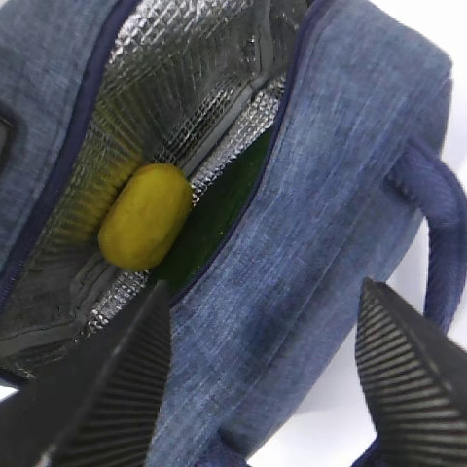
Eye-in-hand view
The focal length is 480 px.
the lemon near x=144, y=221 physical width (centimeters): 4.0
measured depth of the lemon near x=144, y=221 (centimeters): 26.0
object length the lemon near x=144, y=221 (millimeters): 64
